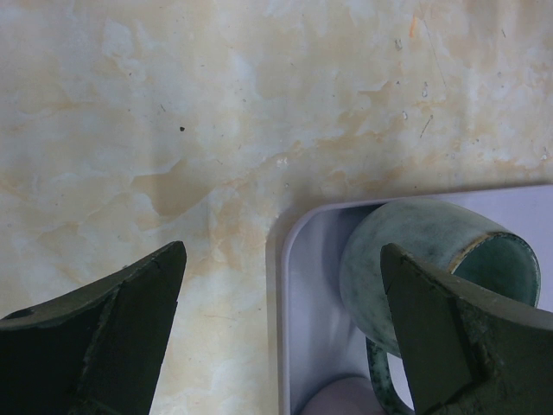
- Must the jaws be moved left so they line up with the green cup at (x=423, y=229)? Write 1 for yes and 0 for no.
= 0
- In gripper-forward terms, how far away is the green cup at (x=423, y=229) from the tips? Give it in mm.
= 22
